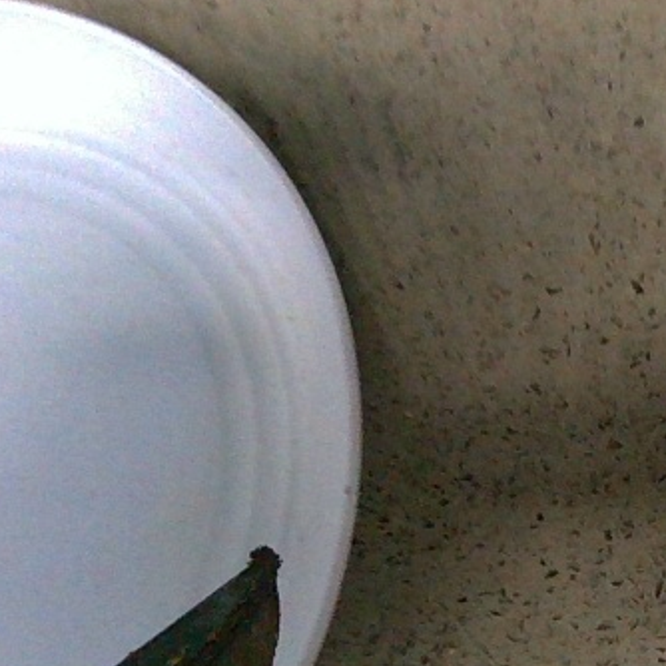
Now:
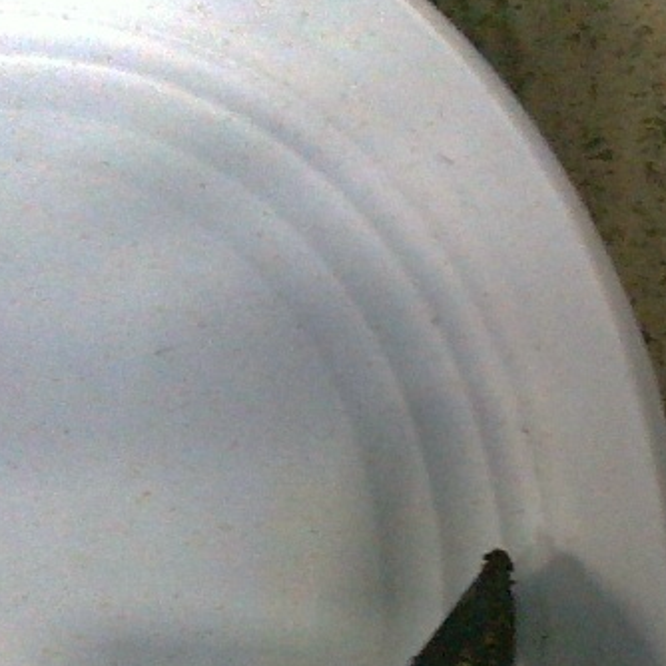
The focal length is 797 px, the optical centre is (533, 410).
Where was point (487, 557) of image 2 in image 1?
on the gripper
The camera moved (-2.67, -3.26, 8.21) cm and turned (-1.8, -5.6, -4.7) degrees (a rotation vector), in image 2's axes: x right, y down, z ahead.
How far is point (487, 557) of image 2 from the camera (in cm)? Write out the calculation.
In image 1: it moves with the camera, so can't triangulate
Depth by eye ≈ 10.0 cm
